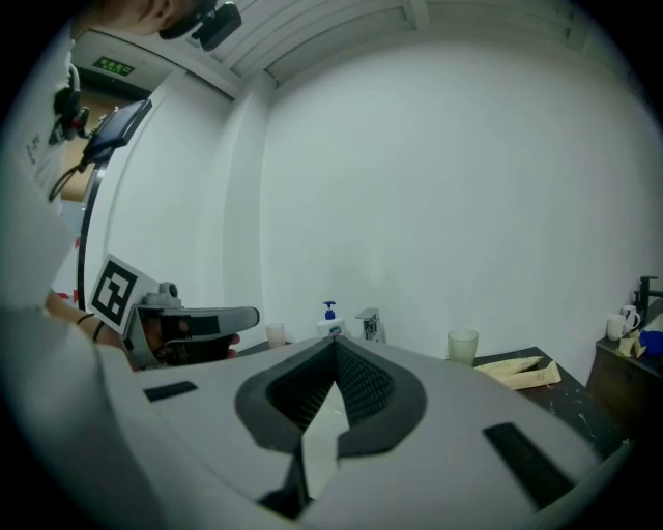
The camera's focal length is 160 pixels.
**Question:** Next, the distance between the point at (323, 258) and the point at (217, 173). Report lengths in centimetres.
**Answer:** Around 83.4 cm

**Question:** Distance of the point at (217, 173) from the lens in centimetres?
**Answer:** Around 72.8 cm

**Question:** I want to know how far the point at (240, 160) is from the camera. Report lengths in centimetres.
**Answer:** Around 71.3 cm

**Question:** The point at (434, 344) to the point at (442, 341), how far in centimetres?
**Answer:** Around 2.7 cm

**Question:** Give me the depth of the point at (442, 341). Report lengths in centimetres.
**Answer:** Around 39.2 cm

